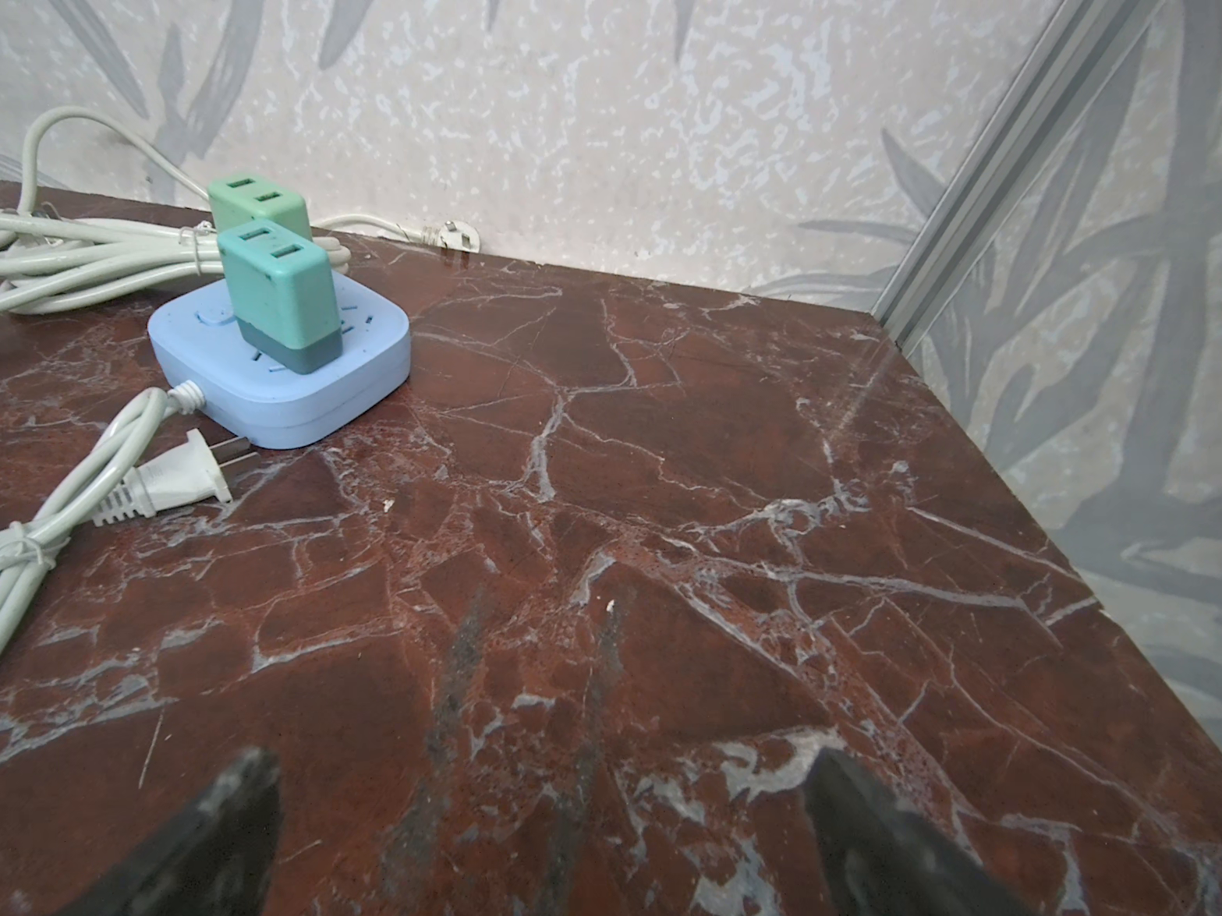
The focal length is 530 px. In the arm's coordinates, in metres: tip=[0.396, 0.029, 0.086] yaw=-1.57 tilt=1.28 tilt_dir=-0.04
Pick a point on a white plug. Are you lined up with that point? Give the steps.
White plug: at (181, 478)
Going straight down, the gripper lands at: (492, 880)
Gap right in the picture: about -0.127 m
Gap up in the picture: about 0.113 m
Picture right, in the arm's axes = (cos(yaw), sin(yaw)) = (cos(-1.57), sin(-1.57)) = (0.001, -1.000)
Picture up, in the arm's axes = (-sin(yaw), cos(yaw)) = (1.000, 0.001)
Move = gap right * picture right + gap up * picture up = -0.127 * (0.001, -1.000) + 0.113 * (1.000, 0.001) = (0.113, 0.127) m
Target = tip + move = (0.396, 0.029) + (0.113, 0.127) = (0.509, 0.156) m
Distance to move = sqrt(0.113^2 + 0.127^2) = 0.170 m
Lined up (within 0.02 m)? 0.170 >= 0.02, so no
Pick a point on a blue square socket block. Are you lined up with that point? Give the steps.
Blue square socket block: at (366, 348)
Going straight down, the gripper lands at: (492, 880)
Gap right in the picture: about -0.072 m
Gap up in the picture: about 0.185 m
Picture right, in the arm's axes = (cos(yaw), sin(yaw)) = (cos(-1.57), sin(-1.57)) = (0.001, -1.000)
Picture up, in the arm's axes = (-sin(yaw), cos(yaw)) = (1.000, 0.001)
Move = gap right * picture right + gap up * picture up = -0.072 * (0.001, -1.000) + 0.185 * (1.000, 0.001) = (0.185, 0.072) m
Target = tip + move = (0.396, 0.029) + (0.185, 0.072) = (0.581, 0.101) m
Distance to move = sqrt(0.185^2 + 0.072^2) = 0.199 m
Lined up (within 0.02 m)? 0.199 >= 0.02, so no
